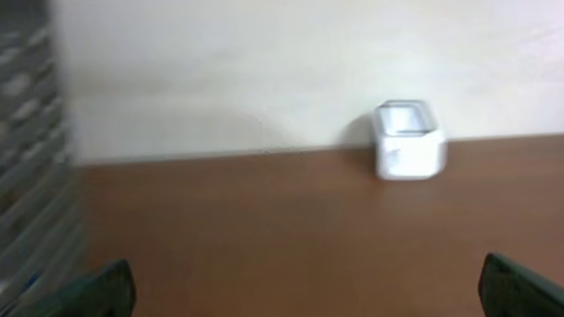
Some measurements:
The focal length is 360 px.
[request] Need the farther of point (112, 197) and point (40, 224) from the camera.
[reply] Point (112, 197).
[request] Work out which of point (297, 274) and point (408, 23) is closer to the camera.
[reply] Point (297, 274).
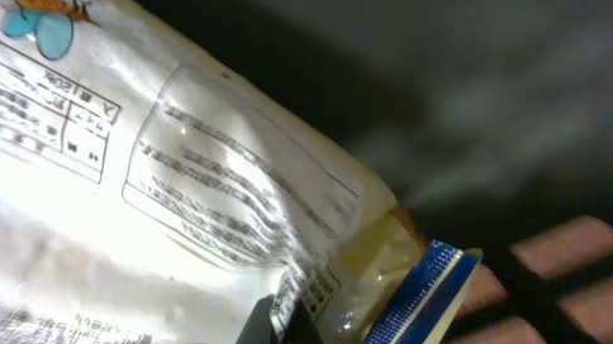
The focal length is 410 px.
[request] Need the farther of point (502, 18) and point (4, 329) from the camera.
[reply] Point (4, 329).
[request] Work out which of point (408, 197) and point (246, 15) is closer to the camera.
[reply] Point (246, 15).
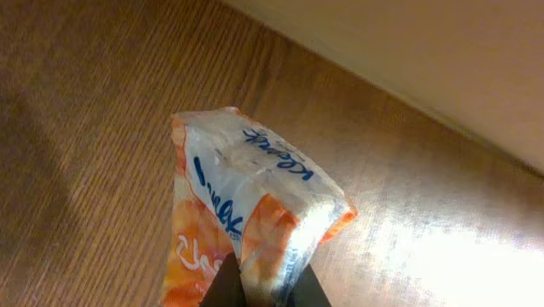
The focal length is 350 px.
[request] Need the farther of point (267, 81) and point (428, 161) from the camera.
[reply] Point (428, 161).
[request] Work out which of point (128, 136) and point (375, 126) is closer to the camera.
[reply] Point (128, 136).
